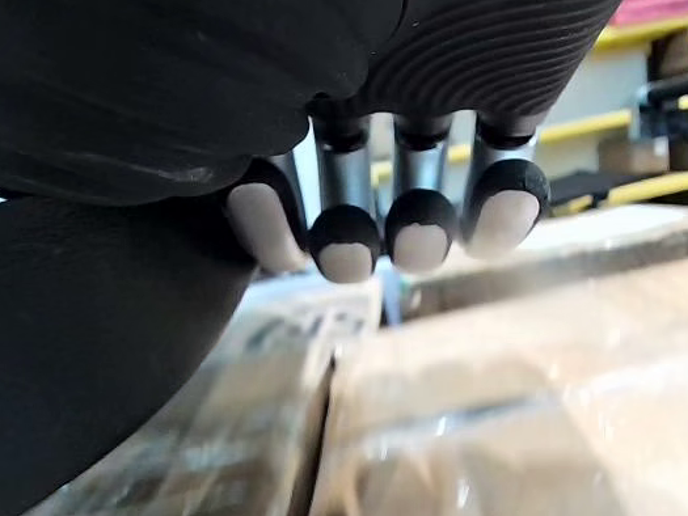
### Tell me the distance from the viewpoint to pixel column 553, row 22. [cm] Reply in plain English.
The distance from the camera to pixel column 553, row 22 is 6.0cm.

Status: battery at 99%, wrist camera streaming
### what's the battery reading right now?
The battery is at 99%.

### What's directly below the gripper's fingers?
Brown boxes in shiny wrap

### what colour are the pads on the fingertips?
They're a pale pinkish-white.

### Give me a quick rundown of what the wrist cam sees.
A black robotic hand with metallic finger segments and pale fingertip pads hangs down from the top of the view. Below it are brown boxes that look wrapped in shiny clear plastic, with a gap between two of them. The background is blurry, with yellow bars and some dark items at the upper right.

### The wrapped cardboard near column 539, row 442 is how far from the housing near column 66, row 379, in cm? Reply in plain English.
The real-world distance between the housing near column 66, row 379 and the wrapped cardboard near column 539, row 442 is approximately 10.2cm.

### Checking: how far is the housing near column 66, row 379 from my camera right now, in cm? Reply in plain English.
The range from the camera to the housing near column 66, row 379 is 7.1cm.

